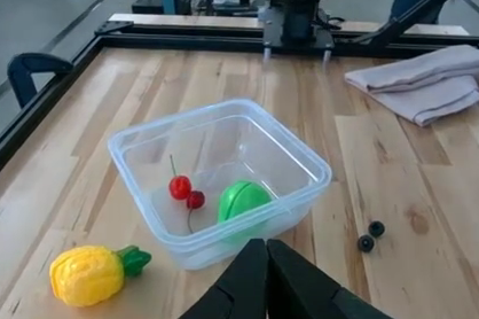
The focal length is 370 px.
How far to the left or right of where the gripper is pointing is the green ball seen at (x=243, y=200) in inches? Format: JSON Use signs: + is right. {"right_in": -0.2}
How far to the left or right of where the gripper is pointing is the yellow pineapple seen at (x=88, y=274) in inches? Format: JSON Use signs: + is right. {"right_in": -5.0}
i need the depth for the yellow pineapple seen at (x=88, y=274)
Answer in inches. Format: JSON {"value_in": 11.4}
